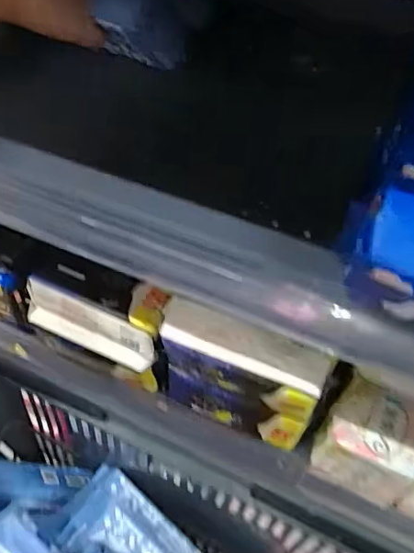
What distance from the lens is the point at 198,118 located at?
57.3 cm

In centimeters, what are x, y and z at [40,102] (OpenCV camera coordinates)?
(-19.0, -19.4, 58.2)

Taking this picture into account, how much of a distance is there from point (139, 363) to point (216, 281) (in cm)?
23.8

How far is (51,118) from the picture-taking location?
0.588m

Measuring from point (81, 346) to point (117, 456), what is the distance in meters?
0.144

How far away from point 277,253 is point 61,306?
31.8 cm

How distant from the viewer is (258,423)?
1.954 feet

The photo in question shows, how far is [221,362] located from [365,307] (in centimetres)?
18.5

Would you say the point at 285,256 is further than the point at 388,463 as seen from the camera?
No

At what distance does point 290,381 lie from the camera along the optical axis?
49.2cm

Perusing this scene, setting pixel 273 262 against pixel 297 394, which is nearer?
pixel 273 262

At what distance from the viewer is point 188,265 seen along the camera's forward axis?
1.288ft

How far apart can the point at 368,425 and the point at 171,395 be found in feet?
0.742

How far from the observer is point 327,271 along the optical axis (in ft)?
1.200

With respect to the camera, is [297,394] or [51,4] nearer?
[51,4]

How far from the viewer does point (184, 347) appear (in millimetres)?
516

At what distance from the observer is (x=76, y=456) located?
55.9 centimetres

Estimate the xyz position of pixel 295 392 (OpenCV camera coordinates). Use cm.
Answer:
(8.1, 11.2, 49.3)

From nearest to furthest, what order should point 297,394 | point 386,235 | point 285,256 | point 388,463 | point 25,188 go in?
point 386,235
point 285,256
point 25,188
point 297,394
point 388,463

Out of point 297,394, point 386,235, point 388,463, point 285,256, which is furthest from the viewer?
point 388,463

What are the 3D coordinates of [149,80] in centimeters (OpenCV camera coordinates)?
(-6.6, -20.7, 57.1)

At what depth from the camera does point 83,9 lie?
41.7 cm
